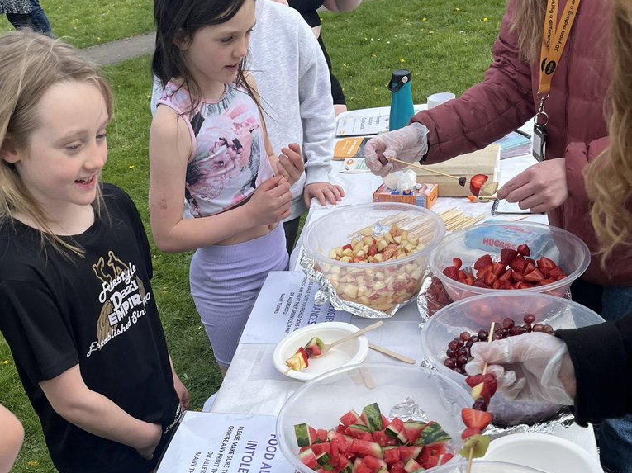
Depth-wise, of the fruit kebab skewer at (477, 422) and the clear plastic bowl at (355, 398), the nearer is the fruit kebab skewer.
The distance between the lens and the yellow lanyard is 5 feet.
